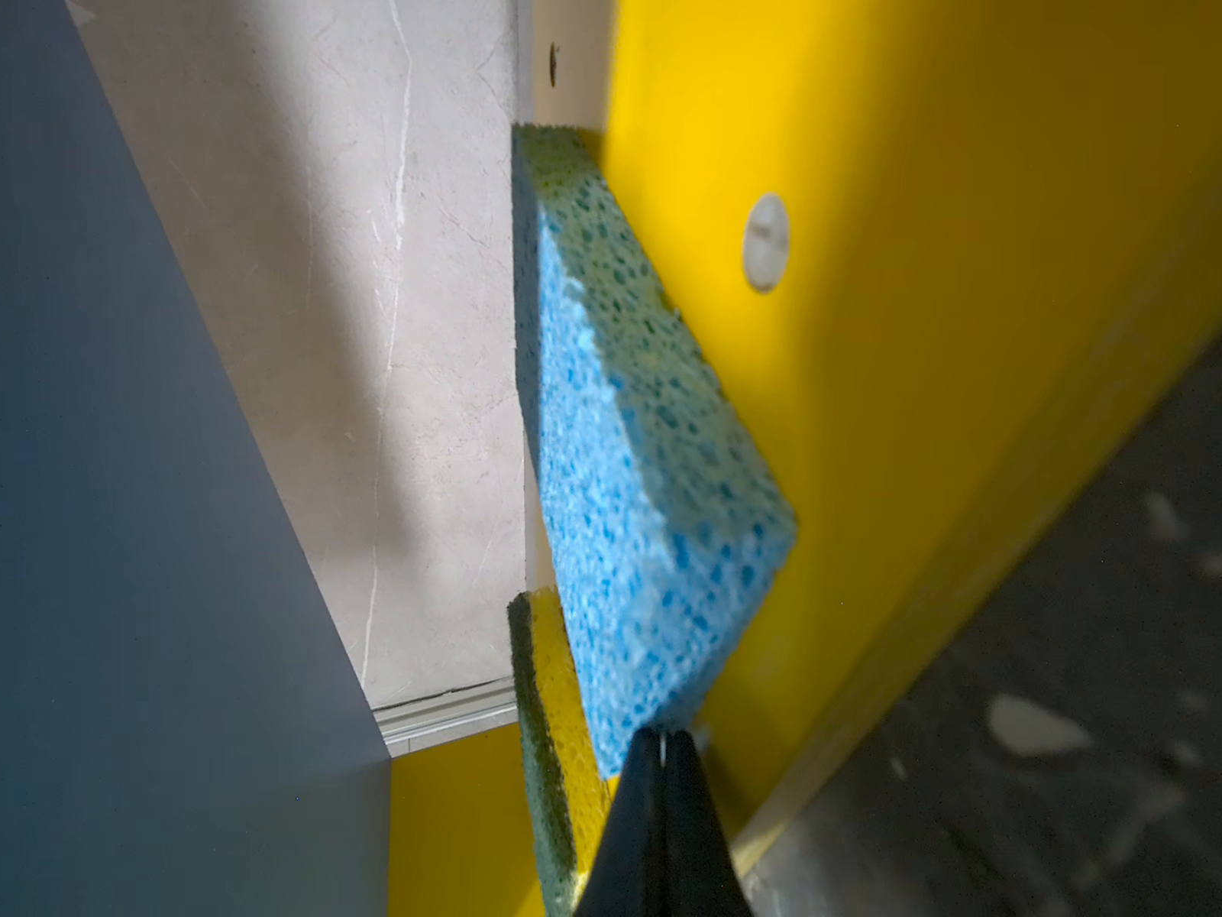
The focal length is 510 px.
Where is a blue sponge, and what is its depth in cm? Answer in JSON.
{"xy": [629, 399], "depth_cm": 6.9}
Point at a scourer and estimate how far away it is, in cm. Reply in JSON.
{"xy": [568, 794], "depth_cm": 16.9}
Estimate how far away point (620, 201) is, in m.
0.10
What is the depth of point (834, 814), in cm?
7.8
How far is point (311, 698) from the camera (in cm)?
25.6
